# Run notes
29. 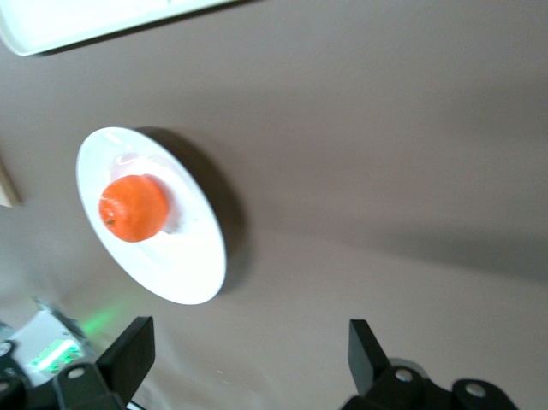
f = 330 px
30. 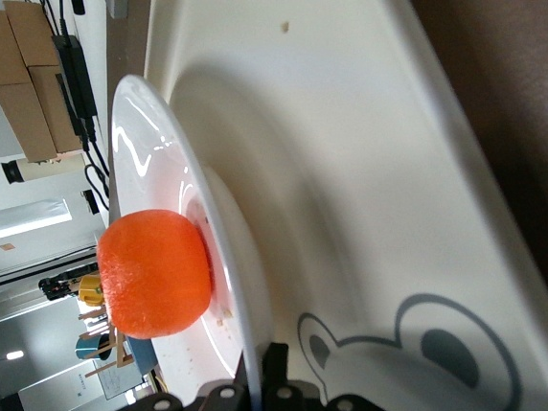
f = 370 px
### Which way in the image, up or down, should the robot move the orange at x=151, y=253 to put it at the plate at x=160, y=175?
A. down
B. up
B

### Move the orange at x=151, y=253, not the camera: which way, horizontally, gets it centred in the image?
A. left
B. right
B

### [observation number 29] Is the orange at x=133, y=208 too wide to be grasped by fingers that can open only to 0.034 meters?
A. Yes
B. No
A

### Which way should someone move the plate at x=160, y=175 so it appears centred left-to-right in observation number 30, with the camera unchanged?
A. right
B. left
A

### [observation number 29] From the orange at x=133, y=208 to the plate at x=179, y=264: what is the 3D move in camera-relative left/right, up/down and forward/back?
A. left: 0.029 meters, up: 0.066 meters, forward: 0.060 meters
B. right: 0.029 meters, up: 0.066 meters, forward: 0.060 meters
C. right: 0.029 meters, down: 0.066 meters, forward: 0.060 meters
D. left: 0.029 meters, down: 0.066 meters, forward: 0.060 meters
C

